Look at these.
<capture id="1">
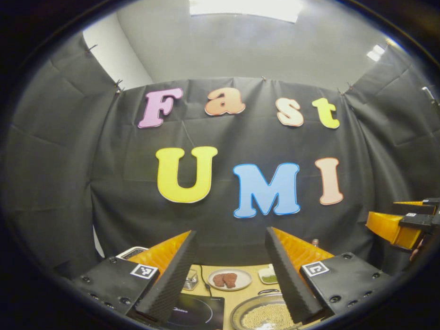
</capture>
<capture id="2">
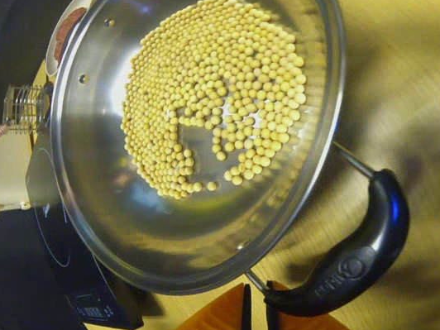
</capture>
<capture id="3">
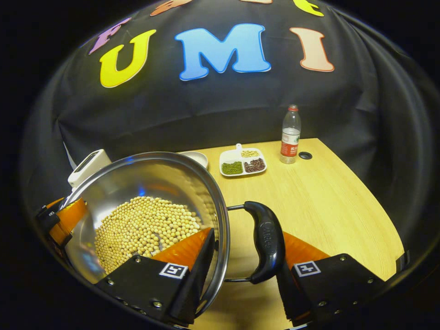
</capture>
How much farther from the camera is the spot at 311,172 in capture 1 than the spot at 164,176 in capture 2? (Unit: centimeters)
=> 59.6 cm
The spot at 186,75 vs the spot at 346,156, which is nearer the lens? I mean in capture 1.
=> The spot at 346,156
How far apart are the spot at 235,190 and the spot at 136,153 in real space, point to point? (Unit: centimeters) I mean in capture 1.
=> 68.4 cm
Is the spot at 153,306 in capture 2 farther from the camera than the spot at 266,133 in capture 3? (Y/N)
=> N
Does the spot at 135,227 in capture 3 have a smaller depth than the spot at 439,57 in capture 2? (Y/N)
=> N
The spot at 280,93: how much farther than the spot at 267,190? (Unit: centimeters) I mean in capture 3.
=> 8.0 cm
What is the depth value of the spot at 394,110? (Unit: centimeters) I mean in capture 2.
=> 12.7 cm
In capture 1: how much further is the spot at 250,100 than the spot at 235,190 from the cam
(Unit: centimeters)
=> 19.6 cm
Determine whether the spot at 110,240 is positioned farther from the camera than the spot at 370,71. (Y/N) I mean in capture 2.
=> Y
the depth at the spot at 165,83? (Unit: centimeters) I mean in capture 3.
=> 45.0 cm
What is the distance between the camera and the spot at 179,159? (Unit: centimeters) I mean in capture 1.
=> 86.9 cm
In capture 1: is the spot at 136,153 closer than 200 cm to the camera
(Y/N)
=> Y
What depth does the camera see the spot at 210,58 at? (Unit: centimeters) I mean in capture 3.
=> 39.6 cm
